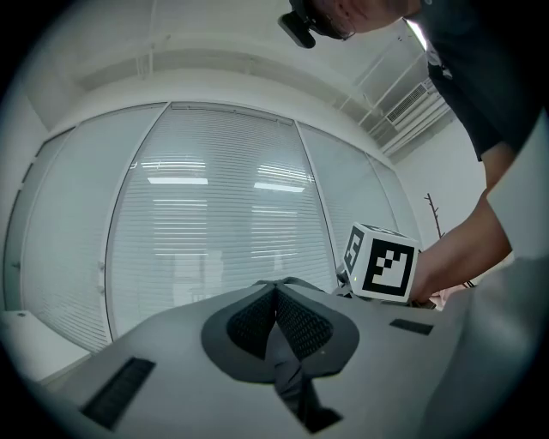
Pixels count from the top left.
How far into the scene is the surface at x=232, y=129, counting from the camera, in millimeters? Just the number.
735

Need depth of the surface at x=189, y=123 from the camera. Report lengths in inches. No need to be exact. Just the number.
25

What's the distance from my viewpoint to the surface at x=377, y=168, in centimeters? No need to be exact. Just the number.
137

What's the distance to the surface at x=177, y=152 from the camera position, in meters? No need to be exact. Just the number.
0.56

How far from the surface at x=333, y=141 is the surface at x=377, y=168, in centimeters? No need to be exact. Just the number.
78

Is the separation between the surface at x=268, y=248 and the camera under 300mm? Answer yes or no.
No

